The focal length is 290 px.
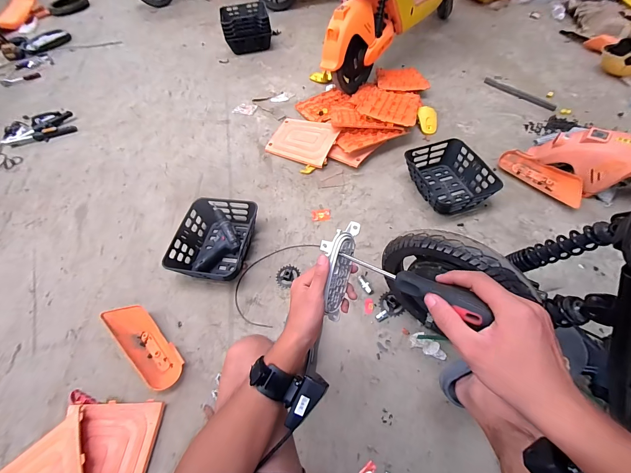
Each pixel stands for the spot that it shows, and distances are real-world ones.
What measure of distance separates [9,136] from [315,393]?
2.309 m

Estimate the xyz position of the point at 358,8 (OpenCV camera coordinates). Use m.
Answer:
(0.199, -1.051, 1.314)

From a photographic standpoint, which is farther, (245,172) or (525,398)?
(245,172)

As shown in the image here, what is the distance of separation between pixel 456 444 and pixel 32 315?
4.664 ft

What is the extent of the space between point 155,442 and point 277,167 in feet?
3.580

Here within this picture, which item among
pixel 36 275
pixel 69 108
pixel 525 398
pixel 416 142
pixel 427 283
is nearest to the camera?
pixel 525 398

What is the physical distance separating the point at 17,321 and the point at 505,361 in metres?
1.455

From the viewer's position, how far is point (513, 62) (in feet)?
5.840

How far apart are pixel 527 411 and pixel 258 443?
303 mm

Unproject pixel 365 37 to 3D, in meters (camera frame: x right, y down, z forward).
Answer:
(0.243, -0.974, 1.396)

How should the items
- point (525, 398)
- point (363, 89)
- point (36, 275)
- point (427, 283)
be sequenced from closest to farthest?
point (525, 398) < point (427, 283) < point (36, 275) < point (363, 89)

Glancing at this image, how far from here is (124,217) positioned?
1.252 m

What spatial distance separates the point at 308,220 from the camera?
3.873 feet

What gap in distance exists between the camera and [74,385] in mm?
891

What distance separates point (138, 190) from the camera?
133.6 cm

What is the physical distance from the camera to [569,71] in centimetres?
158.6

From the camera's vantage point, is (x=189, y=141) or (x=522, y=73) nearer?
(x=189, y=141)

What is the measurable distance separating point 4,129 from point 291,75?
1712 millimetres

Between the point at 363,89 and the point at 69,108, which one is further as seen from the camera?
the point at 69,108

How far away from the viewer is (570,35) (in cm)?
190.2

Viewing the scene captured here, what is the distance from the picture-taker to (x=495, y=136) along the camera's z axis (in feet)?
4.559

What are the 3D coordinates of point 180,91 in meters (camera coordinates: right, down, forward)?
(-0.862, -0.930, 1.849)

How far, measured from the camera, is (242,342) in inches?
18.33
